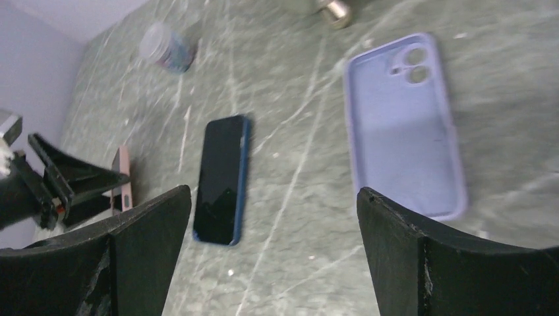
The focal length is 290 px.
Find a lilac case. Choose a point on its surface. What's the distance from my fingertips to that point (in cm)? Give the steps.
Where the fingertips would meet: pixel (273, 192), depth ≈ 14.9 cm
Lilac case: pixel (406, 164), depth ≈ 22.2 cm
Ahead = object depth − fingertip depth = 22.2 − 14.9 = 7.3 cm
Right of the fingertips ≈ 10.1 cm
Down from the fingertips ≈ -1.3 cm
Straight-line distance = √(ahead² + right² + down²) = √(7.3² + 10.1² + (-1.3)²) = 12.5 cm
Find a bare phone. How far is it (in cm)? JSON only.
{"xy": [121, 193], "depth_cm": 40.5}
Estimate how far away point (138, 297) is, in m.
0.10
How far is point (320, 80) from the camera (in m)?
0.29
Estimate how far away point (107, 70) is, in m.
0.62
